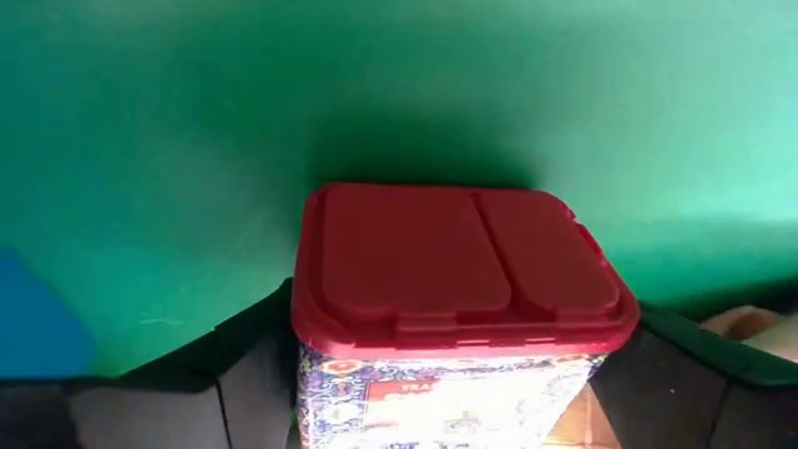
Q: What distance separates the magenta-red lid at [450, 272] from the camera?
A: approx. 7.6 centimetres
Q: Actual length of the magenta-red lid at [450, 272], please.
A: approx. 6.3 centimetres
